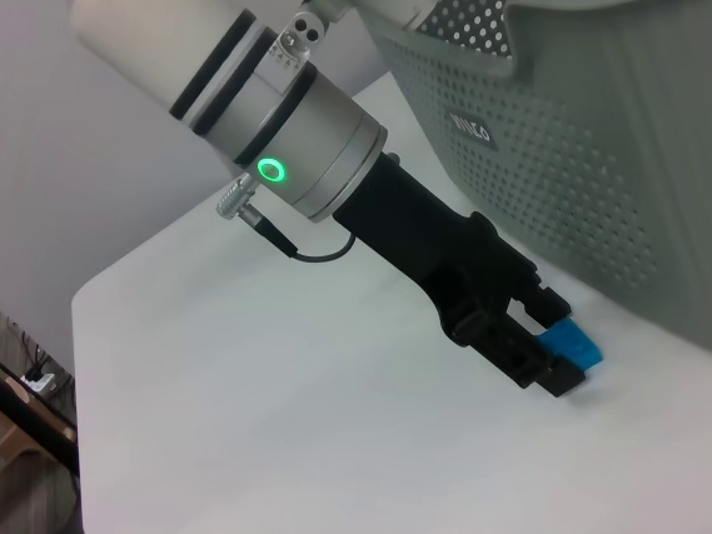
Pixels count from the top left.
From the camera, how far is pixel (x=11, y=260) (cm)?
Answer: 81.6 centimetres.
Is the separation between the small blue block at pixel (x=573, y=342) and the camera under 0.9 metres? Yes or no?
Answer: Yes.
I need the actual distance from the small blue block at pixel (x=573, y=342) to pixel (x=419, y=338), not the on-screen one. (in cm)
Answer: 10.8 centimetres.
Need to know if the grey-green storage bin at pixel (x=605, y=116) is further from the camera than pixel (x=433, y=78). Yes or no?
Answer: No.
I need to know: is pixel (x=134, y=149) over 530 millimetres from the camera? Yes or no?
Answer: Yes.
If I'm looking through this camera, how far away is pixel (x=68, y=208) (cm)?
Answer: 80.5 centimetres.
